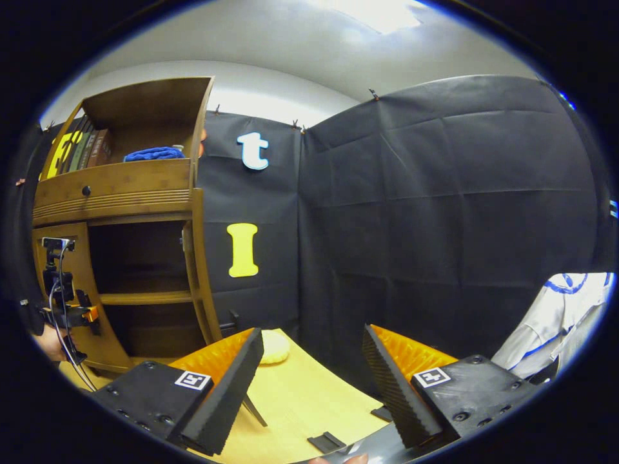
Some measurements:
- Report the depth value at pixel (415, 247). Round it.
- Around 73 cm
- Roughly how far is pixel (367, 321) from pixel (267, 145) in the actual scene? Round it.
- Around 135 cm
- What distance is pixel (383, 196) from the camera at? Round it.
- Around 87 cm
